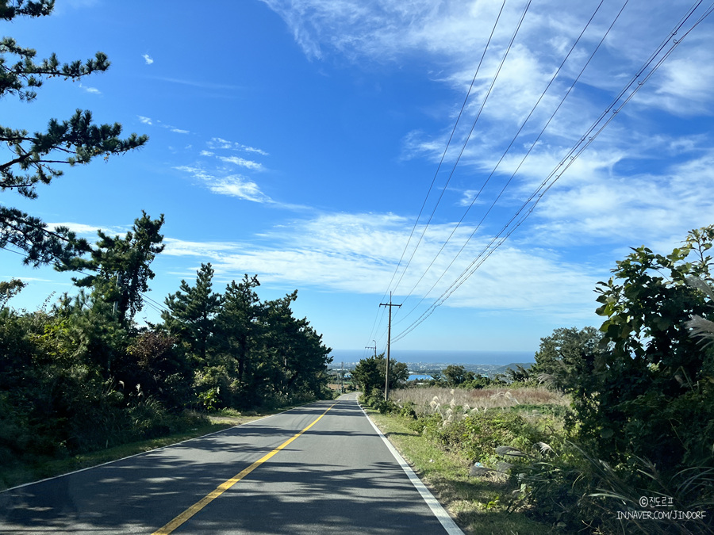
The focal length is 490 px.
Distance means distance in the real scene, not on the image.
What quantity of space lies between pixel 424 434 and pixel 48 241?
1491cm

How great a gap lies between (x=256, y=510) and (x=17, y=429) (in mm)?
7286

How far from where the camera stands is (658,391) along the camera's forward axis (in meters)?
5.91

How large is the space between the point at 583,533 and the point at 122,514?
230 inches

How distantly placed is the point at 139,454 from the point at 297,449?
13.7 feet

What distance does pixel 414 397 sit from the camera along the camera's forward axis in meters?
34.7

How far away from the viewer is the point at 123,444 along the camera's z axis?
15.0m

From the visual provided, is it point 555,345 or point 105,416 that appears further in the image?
point 555,345

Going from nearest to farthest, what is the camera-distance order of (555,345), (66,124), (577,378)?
(577,378) → (66,124) → (555,345)

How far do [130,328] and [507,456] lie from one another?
1899cm

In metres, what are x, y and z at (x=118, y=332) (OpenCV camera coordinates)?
(-9.25, 2.53, 19.05)

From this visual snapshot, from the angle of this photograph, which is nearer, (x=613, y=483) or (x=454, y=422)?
(x=613, y=483)

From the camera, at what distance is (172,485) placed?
8.45m

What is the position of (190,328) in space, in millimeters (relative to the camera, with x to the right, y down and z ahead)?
(-11975, 4380, 35188)

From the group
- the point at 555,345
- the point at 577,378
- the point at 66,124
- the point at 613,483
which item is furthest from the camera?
the point at 555,345

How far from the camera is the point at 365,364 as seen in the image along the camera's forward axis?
62406 millimetres

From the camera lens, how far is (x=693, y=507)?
488cm

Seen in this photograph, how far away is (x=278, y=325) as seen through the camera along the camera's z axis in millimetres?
57938

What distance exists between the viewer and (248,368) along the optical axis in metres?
41.6

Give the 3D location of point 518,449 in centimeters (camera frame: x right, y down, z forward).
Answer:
(300, 339, 912)

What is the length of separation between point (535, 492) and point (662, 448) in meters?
1.84

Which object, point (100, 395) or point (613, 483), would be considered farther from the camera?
point (100, 395)

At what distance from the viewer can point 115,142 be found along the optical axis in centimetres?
1456
